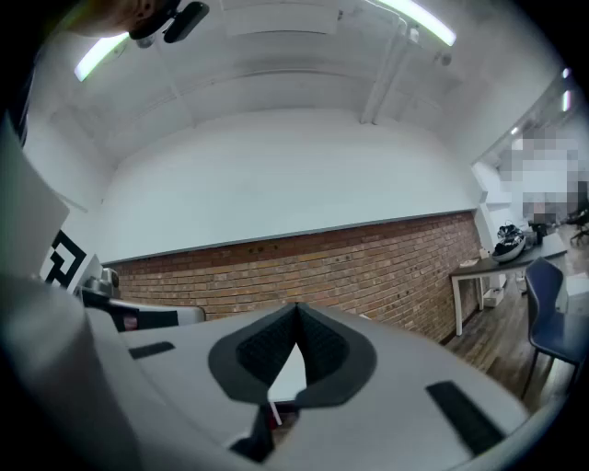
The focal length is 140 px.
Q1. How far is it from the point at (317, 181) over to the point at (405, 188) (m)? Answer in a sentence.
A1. The segment joining the point at (317, 181) and the point at (405, 188) has a length of 0.899 m.

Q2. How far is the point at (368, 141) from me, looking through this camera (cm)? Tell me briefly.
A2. The depth of the point at (368, 141) is 131.4 cm.

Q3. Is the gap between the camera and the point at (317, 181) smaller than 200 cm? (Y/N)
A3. Y

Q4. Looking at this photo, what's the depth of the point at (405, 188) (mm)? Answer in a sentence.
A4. Relative to the camera, the point at (405, 188) sits at a depth of 1131 mm.

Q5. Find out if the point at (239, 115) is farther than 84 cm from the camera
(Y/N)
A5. Y

